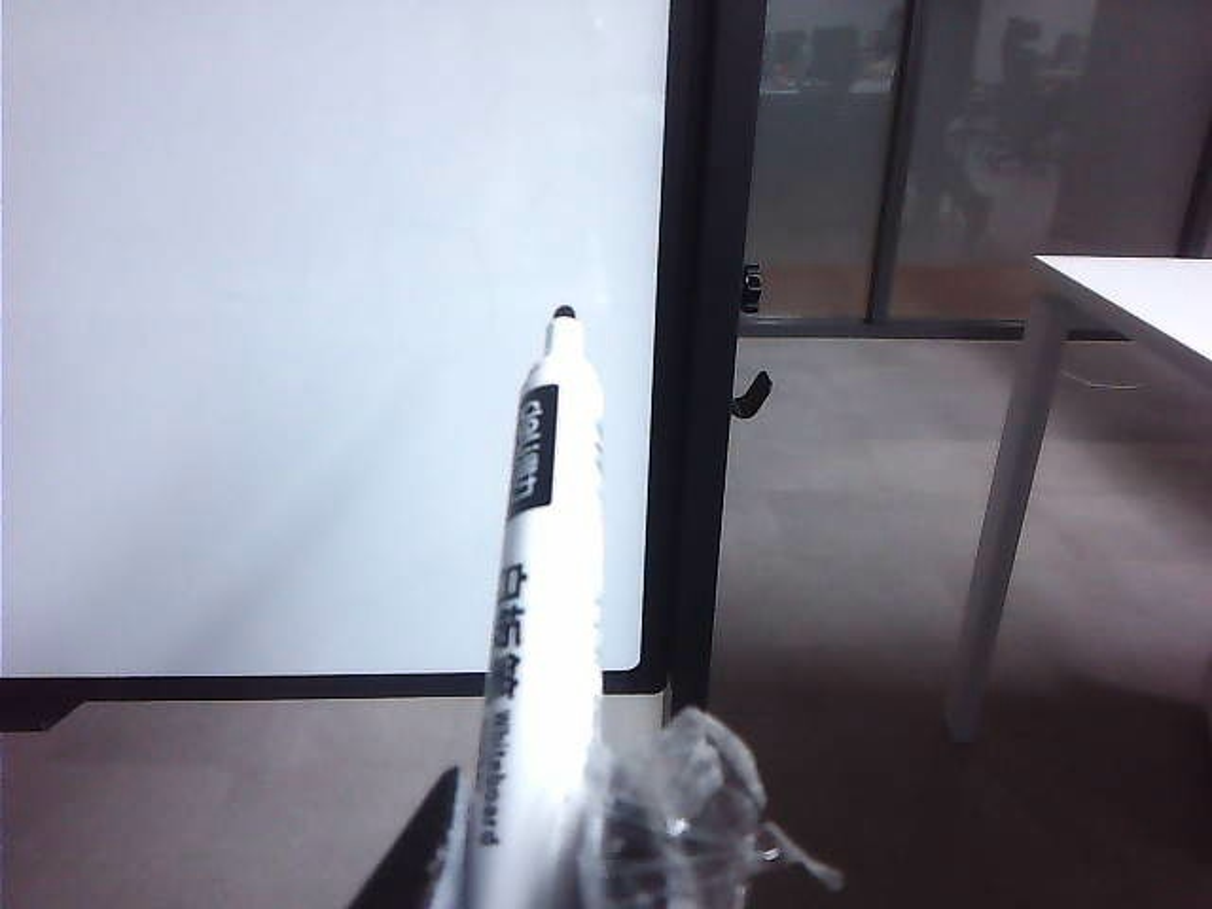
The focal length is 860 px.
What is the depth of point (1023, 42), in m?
2.796
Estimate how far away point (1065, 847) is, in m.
1.214
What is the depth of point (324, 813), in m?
1.279
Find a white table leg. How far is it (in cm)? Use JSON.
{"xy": [1050, 320], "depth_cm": 108.9}
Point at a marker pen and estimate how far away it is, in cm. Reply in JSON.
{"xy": [544, 673], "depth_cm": 10.0}
